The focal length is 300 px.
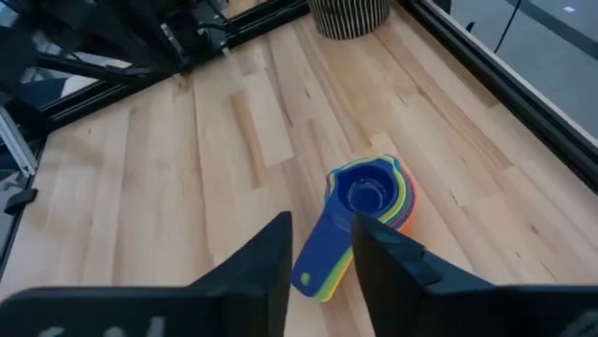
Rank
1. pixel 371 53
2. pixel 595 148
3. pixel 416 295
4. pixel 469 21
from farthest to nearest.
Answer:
pixel 469 21 > pixel 371 53 > pixel 595 148 > pixel 416 295

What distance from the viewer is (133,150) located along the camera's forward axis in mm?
510

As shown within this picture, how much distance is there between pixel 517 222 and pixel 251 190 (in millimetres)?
289

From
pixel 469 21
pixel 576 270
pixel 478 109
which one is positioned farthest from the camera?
pixel 469 21

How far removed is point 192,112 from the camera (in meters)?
0.517

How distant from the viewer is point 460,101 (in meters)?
0.372

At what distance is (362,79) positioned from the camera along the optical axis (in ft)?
1.449

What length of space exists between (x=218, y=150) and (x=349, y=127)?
0.195 metres

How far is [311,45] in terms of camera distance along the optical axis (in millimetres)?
521

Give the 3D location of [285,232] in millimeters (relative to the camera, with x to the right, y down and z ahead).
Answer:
(-3, 17, 85)

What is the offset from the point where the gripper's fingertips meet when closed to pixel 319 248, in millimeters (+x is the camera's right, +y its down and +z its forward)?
(8, 47, 147)

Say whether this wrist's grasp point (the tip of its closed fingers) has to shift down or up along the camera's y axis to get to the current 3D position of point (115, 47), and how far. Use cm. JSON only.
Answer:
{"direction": "up", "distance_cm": 10.9}

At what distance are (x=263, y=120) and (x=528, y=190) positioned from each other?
0.335 meters

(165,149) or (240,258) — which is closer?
(240,258)

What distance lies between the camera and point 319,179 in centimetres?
37.2

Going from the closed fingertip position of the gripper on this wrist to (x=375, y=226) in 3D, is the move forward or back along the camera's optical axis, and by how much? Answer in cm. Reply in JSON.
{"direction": "back", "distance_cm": 1.7}

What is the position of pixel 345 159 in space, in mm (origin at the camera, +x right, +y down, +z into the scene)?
(59, -13, 376)

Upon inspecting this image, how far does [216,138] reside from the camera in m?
0.465

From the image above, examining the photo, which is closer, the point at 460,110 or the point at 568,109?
the point at 460,110

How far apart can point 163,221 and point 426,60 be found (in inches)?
16.85

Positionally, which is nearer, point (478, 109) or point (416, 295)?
point (416, 295)

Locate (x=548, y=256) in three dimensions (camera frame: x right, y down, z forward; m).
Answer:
(0.219, 0.075, 0.261)

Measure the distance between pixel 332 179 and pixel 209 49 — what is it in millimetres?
421

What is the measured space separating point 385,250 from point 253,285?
35 millimetres

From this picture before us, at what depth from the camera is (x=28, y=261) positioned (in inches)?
17.43

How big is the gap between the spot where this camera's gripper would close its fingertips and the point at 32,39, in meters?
0.195

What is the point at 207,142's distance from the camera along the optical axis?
46.5 centimetres
